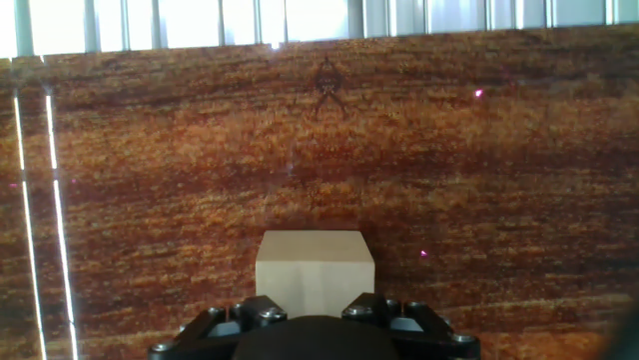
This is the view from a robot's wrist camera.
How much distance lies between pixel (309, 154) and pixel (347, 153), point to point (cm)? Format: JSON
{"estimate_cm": 2.4}
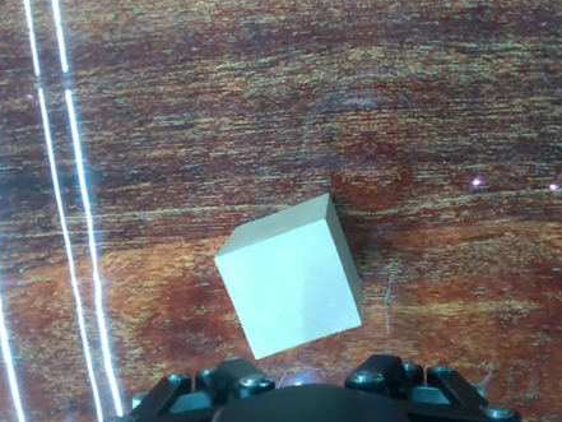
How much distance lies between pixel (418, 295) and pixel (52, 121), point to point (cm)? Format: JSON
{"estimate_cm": 23.7}
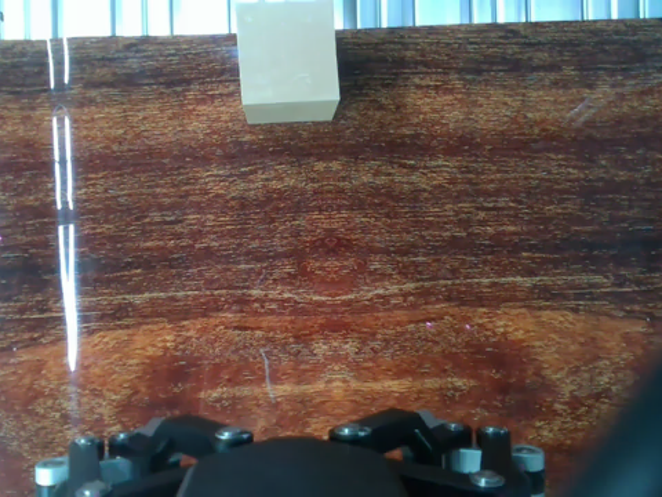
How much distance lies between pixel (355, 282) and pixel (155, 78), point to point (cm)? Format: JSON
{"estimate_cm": 19.3}
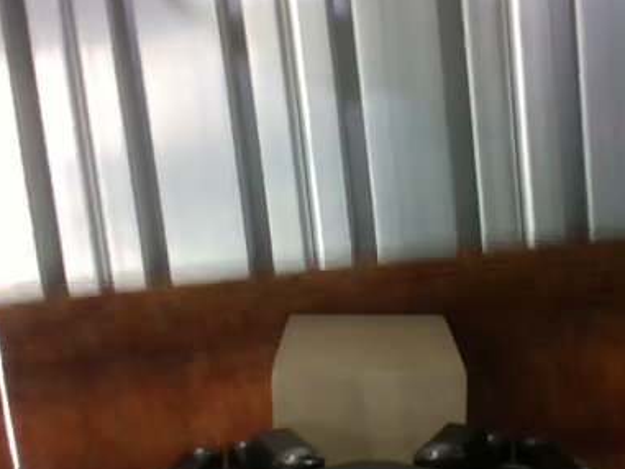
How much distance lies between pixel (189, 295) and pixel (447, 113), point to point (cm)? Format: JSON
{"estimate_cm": 11.9}
